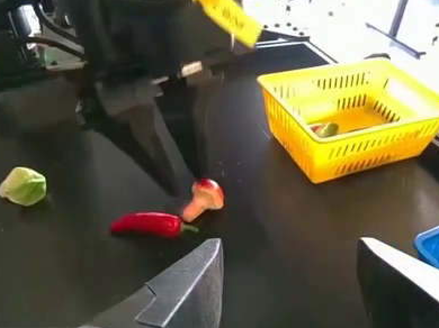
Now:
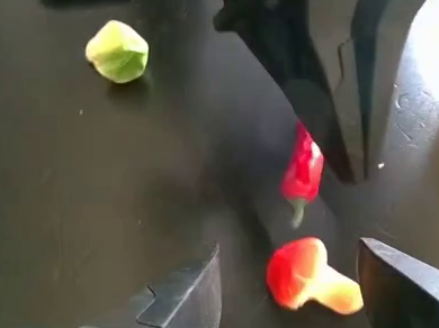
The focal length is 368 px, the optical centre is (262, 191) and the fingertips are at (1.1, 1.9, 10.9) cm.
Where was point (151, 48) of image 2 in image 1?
[48, 179]
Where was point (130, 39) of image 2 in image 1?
[31, 175]
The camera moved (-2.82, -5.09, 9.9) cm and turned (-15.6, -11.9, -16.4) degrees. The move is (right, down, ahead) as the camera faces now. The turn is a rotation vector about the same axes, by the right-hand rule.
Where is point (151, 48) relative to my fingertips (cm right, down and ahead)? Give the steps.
Same point in image 1: (48, 179)
Lens distortion: small
Corrected for the turn = (48, 179) rotated by (15.6, 11.9, 16.4) degrees = (155, 33)
Parallax in y = 33 − 48 = -15 px
Pixels from centre = 33 − 191 = -158 px
Depth = (focal length × move down − pixels from centre × move ahead) ÷ parallax = (368 × (-5.09) − (-158) × 9.9) ÷ (-15) = (-1873.12 − (-1564.2)) ÷ (-15) = -308.92 ÷ (-15) = 20.6 cm
Right of the camera = (x − centre x) × depth ÷ focal length = (151 − 262) × 20.6 ÷ 368 = -6.2 cm
Down from the camera = (y − centre y) × depth ÷ focal length = (48 − 191) × 20.6 ÷ 368 = -8.0 cm
From the fingertips = (right, down, depth) − fingertips = (-6.2, -8.0, 20.6) − (1.1, 1.9, 10.9) = (-7.3, -9.9, 9.7) cm
If I closed now, would that point be between the fingertips? no
